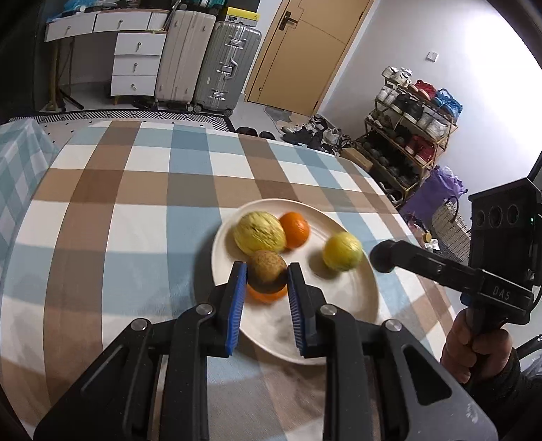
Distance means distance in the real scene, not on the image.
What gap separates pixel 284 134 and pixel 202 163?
4.805ft

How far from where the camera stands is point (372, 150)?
1.563m

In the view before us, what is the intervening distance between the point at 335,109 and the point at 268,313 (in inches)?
102.16

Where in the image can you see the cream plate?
(347, 306)

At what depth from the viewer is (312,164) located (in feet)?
1.474

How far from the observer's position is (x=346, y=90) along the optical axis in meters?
2.063

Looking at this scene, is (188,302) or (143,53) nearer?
(188,302)

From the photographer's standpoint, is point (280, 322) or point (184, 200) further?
point (184, 200)

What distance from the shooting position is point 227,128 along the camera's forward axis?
1.408 meters

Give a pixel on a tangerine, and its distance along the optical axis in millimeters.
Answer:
[296,229], 234 millimeters

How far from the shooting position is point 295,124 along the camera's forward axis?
202.8 centimetres

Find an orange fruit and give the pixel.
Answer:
[267, 295]

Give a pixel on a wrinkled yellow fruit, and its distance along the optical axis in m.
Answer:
[260,233], 0.202 m

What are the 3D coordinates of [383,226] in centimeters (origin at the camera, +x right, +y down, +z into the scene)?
(22.5, 1.4, 39.4)

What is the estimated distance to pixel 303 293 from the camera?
98mm

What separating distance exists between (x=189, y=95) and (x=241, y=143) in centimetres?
130.5

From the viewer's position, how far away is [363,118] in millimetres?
1929

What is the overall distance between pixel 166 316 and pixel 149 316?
0.049 ft

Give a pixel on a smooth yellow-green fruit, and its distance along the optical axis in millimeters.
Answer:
(342, 251), 231 millimeters

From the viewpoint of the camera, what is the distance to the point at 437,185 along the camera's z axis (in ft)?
3.613

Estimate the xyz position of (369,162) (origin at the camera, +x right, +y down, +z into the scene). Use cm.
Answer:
(79.5, -45.7, 156.4)

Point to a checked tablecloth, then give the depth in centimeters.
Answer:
(131, 210), 20.8 centimeters

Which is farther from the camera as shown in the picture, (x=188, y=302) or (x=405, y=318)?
(x=405, y=318)
